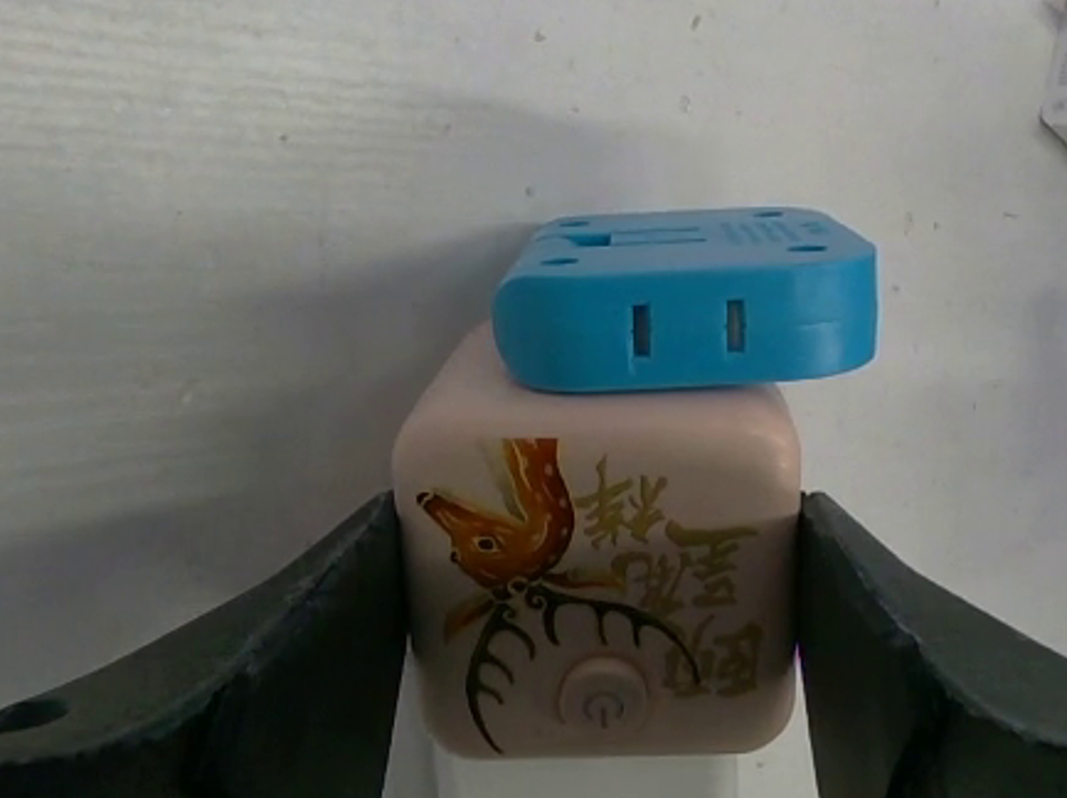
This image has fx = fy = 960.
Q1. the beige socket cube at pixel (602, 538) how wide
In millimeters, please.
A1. ~52 mm

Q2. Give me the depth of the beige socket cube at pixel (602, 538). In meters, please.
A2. ~0.127 m

